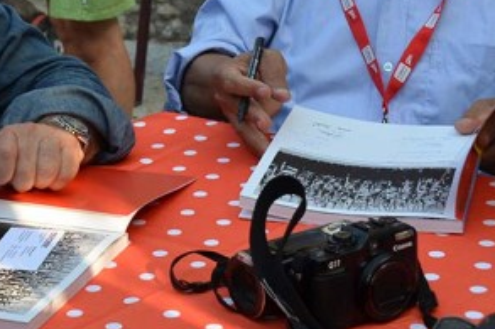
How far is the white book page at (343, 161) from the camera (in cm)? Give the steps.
Opposite edges: (258, 160), (475, 178)
Real size ≈ 36.5 cm
Size in pixels = √((475 − 258)² + (178 − 160)²) = 218 px
Focal length ≈ 1470 px
Depth = focal length × real size ÷ size in pixels = 1470 × 36.5 ÷ 218 = 246.1 cm
